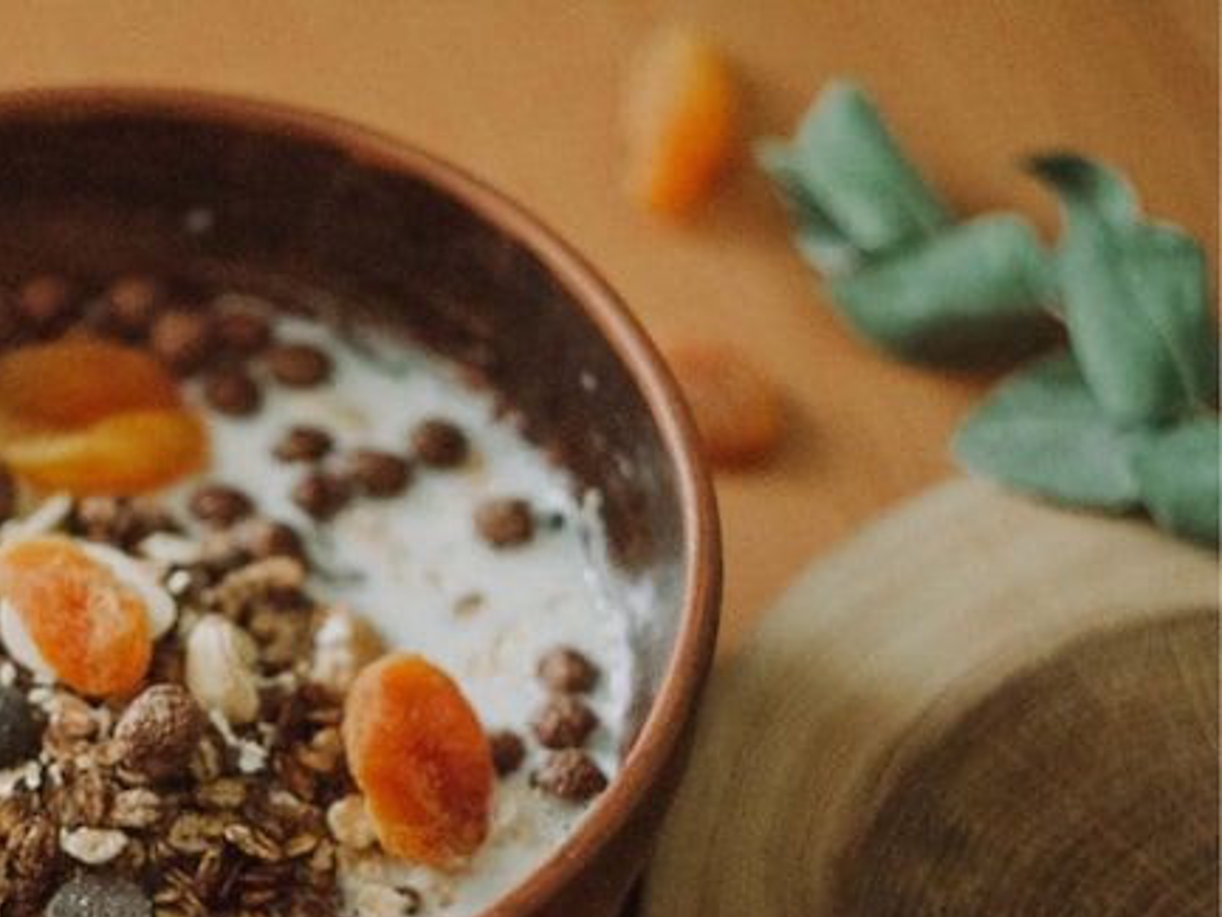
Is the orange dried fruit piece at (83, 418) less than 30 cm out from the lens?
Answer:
nope
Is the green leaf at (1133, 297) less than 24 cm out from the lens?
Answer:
nope
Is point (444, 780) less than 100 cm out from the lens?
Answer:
yep
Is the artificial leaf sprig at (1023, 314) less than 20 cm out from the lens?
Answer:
nope
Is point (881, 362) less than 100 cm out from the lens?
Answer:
yep
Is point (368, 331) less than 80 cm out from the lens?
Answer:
yep
